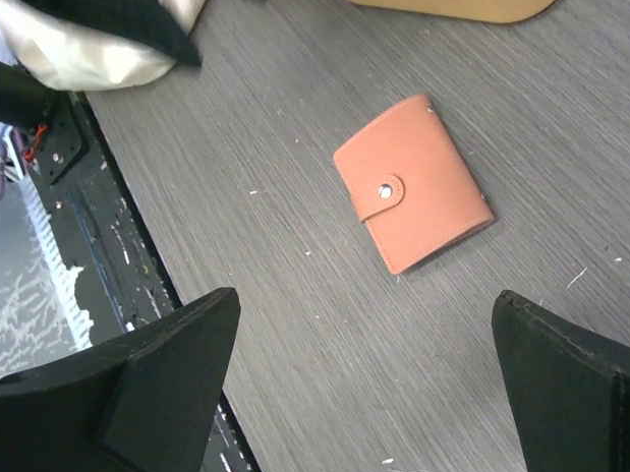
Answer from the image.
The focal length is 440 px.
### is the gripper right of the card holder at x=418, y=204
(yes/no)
No

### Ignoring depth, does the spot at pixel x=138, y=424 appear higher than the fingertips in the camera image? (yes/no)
No

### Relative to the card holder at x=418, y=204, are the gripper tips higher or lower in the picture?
Lower

